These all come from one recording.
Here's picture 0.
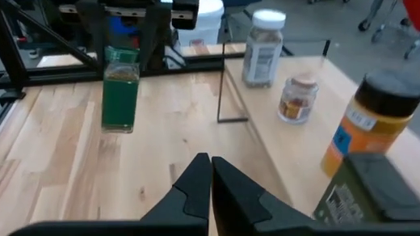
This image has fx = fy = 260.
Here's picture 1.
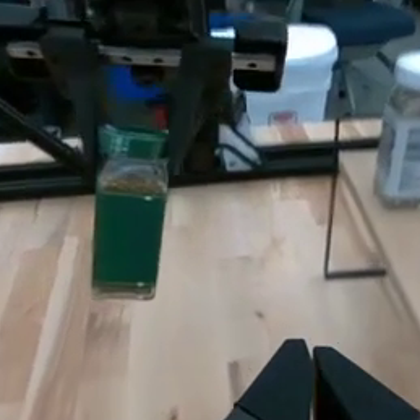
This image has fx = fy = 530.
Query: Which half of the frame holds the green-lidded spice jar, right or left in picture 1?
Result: Left.
